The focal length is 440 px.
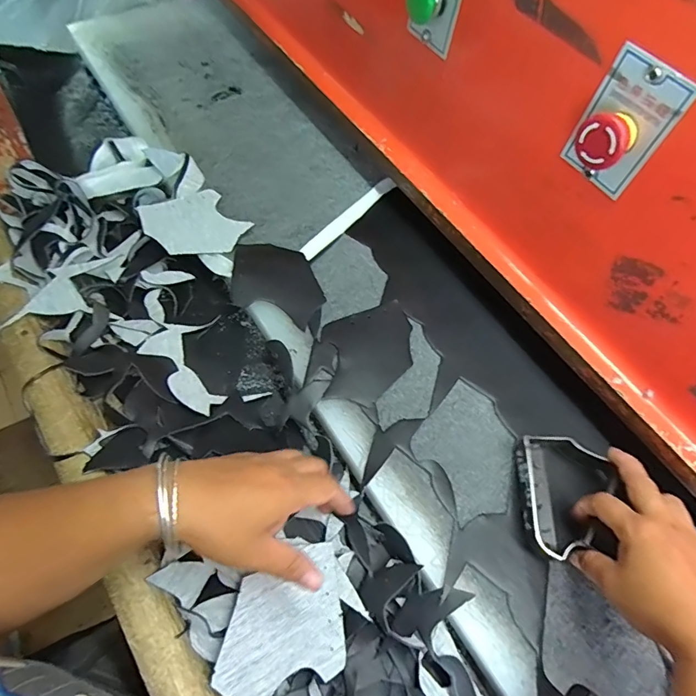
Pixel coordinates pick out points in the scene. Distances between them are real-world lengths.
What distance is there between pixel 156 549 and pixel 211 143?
52.6 centimetres

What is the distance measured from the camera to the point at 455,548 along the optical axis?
405 millimetres

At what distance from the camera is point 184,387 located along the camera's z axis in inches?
18.71

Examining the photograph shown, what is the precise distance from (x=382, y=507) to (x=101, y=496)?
9.50 inches

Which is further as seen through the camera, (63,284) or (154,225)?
(154,225)

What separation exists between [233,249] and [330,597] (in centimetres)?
39.0

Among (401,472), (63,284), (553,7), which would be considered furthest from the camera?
(63,284)

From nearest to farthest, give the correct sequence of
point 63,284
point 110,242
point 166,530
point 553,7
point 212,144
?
point 166,530 → point 553,7 → point 63,284 → point 110,242 → point 212,144

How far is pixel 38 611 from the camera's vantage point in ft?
0.957

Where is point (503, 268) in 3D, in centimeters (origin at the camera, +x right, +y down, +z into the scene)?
(16.8, -8.6, 47.3)

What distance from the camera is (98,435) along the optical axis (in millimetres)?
414

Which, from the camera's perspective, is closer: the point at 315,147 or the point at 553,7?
the point at 553,7

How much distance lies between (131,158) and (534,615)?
0.695 meters

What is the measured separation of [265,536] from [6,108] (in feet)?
2.259

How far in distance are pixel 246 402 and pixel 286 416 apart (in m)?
0.057

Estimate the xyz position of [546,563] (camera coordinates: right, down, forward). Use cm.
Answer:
(18.2, 19.8, 40.3)

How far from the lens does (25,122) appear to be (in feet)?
2.122

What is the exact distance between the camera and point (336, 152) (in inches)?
25.48

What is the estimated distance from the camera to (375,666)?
374 millimetres

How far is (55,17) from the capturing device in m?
0.821

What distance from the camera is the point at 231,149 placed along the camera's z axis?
0.622 meters

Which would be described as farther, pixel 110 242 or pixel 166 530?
pixel 110 242

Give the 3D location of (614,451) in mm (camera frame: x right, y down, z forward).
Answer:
(248, 96, 408)
